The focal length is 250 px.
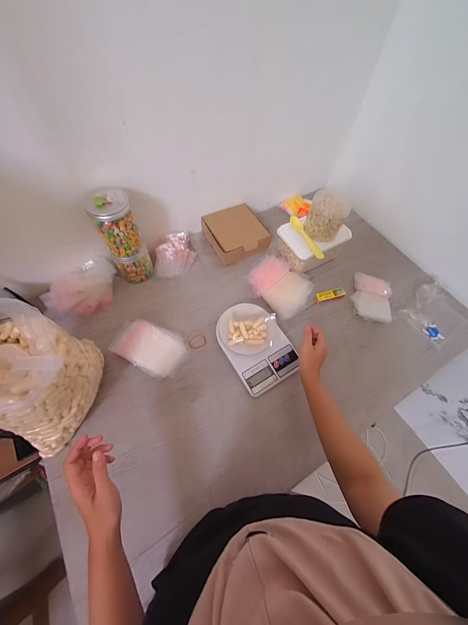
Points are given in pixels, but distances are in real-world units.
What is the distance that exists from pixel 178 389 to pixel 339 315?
18.86 inches

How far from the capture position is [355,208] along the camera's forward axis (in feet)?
3.104

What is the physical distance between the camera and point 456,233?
2.211 ft

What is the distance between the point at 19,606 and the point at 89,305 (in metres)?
1.025

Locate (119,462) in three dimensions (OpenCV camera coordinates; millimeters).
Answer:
(-231, 302, 498)

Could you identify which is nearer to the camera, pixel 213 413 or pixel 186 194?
pixel 213 413

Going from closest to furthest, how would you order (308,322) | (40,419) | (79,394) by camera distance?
(40,419) → (79,394) → (308,322)

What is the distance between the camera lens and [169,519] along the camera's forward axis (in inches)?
18.25

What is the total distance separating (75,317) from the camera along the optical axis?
62.7 cm

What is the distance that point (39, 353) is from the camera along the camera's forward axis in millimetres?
358

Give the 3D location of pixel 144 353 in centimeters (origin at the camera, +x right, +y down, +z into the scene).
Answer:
(-21.2, 9.7, 58.5)

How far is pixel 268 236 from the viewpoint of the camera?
2.476ft

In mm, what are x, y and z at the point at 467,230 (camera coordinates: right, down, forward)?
(605, -211, 639)

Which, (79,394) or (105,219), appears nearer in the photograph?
(79,394)

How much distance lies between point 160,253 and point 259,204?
424 millimetres

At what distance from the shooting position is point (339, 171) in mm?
917

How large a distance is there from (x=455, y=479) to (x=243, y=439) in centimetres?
129.9

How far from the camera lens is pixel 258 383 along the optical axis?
0.580 metres

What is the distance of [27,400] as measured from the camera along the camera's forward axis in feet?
1.077

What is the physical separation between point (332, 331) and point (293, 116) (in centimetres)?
64.9

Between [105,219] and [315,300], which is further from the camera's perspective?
[315,300]

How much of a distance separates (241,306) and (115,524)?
0.469m

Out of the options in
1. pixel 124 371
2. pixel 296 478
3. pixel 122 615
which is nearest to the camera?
pixel 122 615
